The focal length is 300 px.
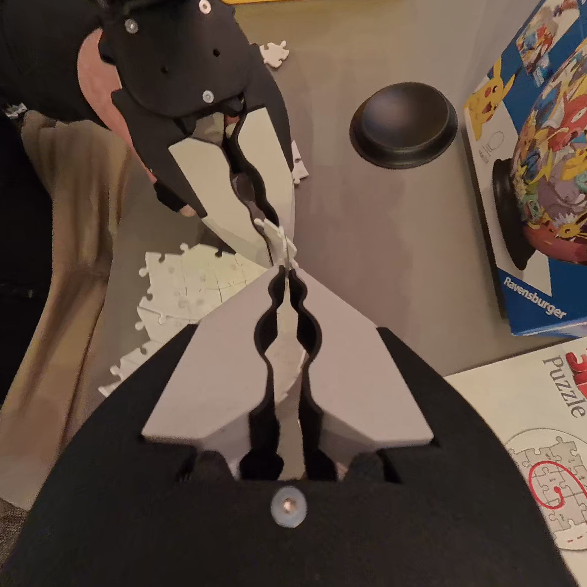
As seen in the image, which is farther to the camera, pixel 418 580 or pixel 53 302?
pixel 53 302

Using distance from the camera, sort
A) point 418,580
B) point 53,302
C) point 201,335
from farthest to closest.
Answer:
point 53,302
point 201,335
point 418,580

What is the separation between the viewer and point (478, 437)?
6.5 cm

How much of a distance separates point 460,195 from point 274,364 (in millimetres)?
201

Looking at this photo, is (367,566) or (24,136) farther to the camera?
(24,136)

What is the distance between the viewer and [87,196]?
0.331 meters

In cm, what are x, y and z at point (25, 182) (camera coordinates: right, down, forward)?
(-26.7, -11.0, 29.8)

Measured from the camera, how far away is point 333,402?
0.234 feet

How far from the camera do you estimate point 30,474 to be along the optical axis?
262 mm

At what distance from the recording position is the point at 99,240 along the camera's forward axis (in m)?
0.337

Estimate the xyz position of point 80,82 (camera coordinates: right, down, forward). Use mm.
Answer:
(-138, -137, 197)

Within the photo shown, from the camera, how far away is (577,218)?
162 millimetres

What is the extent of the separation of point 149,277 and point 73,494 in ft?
0.715

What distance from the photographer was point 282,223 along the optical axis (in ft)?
0.662

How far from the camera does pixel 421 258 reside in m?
0.239

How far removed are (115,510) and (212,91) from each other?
18.8cm

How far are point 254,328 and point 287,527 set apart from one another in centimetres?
5.4

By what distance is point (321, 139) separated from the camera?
290 mm

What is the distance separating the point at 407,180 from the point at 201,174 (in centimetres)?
17.7

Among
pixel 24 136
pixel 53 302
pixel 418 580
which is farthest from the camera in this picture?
pixel 24 136

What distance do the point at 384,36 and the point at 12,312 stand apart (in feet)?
1.465

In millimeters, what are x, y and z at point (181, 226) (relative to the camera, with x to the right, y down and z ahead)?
(-106, -64, 288)

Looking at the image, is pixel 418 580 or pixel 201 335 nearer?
pixel 418 580
